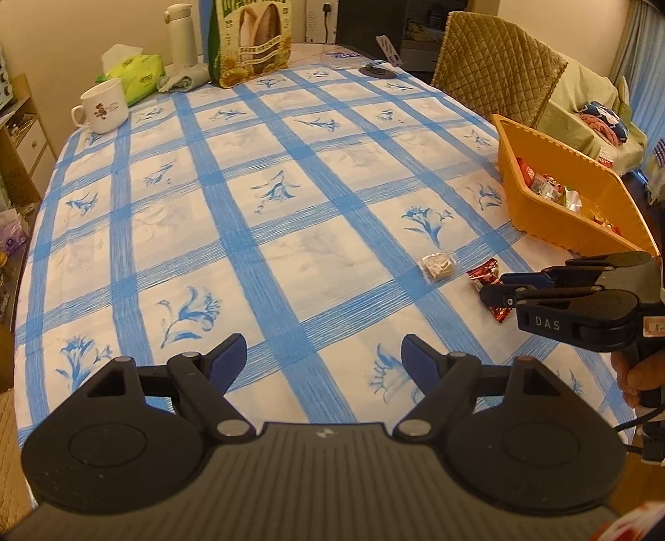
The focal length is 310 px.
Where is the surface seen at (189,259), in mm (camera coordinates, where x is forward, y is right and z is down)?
(266, -124, -4)

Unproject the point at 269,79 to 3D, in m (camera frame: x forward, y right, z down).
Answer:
(0.552, -0.111, -0.376)

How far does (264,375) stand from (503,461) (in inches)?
7.29

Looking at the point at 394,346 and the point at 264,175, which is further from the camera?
the point at 264,175

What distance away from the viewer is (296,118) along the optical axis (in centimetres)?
43.6

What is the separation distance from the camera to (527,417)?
0.054 m

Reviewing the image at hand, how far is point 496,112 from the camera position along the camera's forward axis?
803mm

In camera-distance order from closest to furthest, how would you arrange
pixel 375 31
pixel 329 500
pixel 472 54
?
pixel 329 500
pixel 472 54
pixel 375 31

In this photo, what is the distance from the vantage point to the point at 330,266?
268 millimetres

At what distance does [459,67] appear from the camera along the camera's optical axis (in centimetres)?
83.1

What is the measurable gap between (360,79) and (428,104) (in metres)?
0.160

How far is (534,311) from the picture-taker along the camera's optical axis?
16.3 centimetres

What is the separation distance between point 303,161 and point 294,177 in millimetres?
34

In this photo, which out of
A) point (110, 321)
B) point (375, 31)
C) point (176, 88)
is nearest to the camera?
point (110, 321)

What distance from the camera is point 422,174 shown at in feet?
1.189

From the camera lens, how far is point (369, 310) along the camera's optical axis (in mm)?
243

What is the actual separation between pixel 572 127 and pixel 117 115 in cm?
210.2

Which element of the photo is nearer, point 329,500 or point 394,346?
point 329,500

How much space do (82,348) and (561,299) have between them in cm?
36.6

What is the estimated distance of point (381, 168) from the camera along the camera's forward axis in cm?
36.3

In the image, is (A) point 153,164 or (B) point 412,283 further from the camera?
(A) point 153,164

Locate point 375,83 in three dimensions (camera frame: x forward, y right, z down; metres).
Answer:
(0.562, 0.108, -0.373)

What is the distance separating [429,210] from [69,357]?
15.21 inches
